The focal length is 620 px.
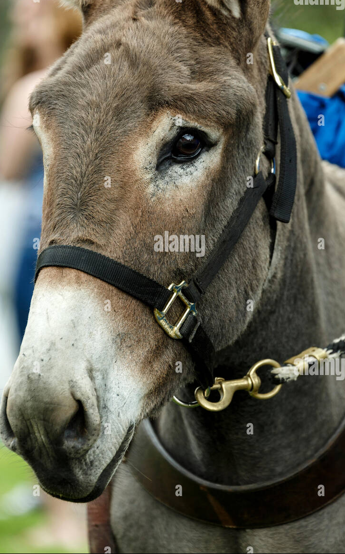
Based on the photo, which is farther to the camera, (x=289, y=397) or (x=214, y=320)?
(x=289, y=397)

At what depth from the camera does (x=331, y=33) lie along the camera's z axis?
392 inches

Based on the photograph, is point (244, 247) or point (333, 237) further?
point (333, 237)

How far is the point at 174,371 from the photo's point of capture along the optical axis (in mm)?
2021

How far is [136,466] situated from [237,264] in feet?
3.77

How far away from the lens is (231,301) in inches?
84.3

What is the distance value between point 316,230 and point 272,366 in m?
0.67

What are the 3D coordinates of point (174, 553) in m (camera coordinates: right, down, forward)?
(0.01, 1.16, 2.65)

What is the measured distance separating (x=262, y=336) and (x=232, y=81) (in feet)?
3.13

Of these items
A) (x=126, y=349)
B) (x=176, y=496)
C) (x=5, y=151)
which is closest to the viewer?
(x=126, y=349)

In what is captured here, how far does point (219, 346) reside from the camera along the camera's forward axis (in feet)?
7.10

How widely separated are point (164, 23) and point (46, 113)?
1.63ft

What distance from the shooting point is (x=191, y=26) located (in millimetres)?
2046

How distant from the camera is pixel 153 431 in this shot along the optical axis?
2.76 metres

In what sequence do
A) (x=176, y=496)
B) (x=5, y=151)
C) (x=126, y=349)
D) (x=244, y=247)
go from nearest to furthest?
(x=126, y=349) → (x=244, y=247) → (x=176, y=496) → (x=5, y=151)

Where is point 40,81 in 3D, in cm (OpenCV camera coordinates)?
(-44, -65, 208)

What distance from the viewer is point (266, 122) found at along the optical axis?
7.51 ft

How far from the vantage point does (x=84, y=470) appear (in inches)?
70.1

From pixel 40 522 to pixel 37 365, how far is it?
173 inches

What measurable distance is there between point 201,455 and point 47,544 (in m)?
2.93

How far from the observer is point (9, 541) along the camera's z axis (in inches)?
198

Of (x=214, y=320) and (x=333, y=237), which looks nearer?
(x=214, y=320)

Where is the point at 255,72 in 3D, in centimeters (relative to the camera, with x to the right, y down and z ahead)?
(30, -74, 225)
